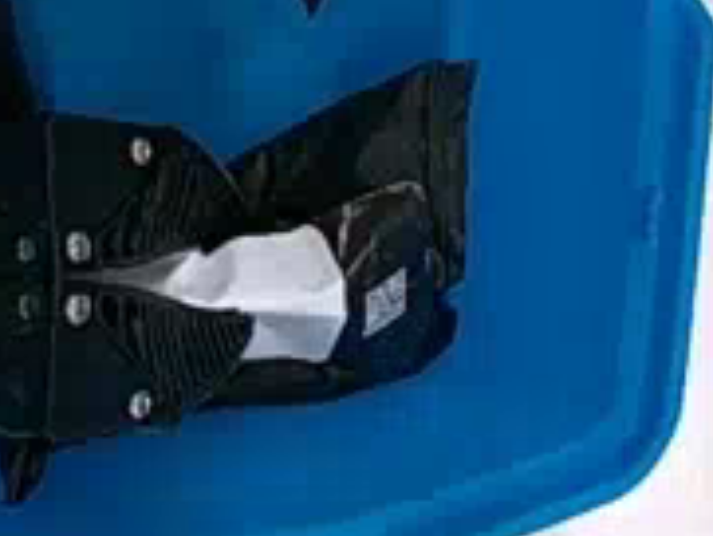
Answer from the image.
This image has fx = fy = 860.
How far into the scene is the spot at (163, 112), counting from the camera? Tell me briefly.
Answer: Roughly 216 millimeters.
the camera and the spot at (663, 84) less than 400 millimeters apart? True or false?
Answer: True.
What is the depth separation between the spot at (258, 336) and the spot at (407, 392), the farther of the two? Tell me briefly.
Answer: My estimate is 30 millimeters.
